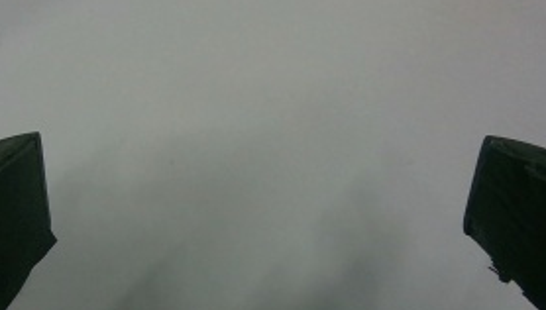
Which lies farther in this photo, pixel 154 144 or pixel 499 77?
pixel 499 77

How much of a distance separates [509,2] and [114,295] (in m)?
0.235

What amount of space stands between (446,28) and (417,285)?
0.429 feet

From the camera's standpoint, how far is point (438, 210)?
6.22 inches

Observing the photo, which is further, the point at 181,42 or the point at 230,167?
the point at 181,42

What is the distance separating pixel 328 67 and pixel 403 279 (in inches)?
3.54

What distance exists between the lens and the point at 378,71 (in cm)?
18.9

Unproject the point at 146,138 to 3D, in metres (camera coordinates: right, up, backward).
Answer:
(-0.046, 0.006, -0.150)

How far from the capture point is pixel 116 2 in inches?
7.23

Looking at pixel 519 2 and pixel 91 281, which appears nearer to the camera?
pixel 91 281

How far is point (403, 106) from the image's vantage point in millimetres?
181

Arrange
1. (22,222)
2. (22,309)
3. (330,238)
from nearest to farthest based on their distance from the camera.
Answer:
(22,222) → (22,309) → (330,238)

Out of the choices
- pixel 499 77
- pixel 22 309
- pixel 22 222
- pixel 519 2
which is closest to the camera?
pixel 22 222

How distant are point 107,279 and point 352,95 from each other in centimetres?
11.7

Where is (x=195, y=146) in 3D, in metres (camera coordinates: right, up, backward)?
(-0.028, 0.003, -0.152)

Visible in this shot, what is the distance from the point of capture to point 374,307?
0.443 feet

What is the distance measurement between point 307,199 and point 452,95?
8.6 centimetres

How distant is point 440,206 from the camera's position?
0.521 ft

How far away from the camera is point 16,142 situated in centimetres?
7.6

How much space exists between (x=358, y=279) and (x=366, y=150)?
0.050 m

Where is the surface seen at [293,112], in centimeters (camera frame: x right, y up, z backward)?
(0.8, 1.7, -16.9)

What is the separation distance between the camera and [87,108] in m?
0.151

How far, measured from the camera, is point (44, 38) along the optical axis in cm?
16.5
